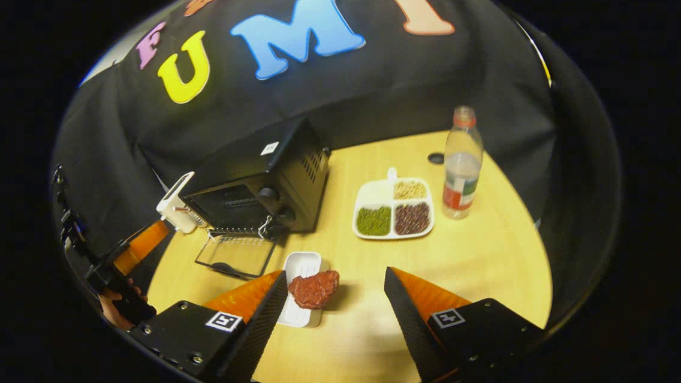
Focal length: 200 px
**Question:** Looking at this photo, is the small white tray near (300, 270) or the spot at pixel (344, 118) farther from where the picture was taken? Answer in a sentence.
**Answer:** Of the small white tray near (300, 270) and the spot at pixel (344, 118), the camera is farther from the spot at pixel (344, 118).

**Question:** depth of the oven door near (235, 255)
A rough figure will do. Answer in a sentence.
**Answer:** The picture puts the oven door near (235, 255) at a depth of 42 cm.

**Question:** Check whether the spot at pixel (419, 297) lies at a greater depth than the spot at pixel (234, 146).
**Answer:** Nope.

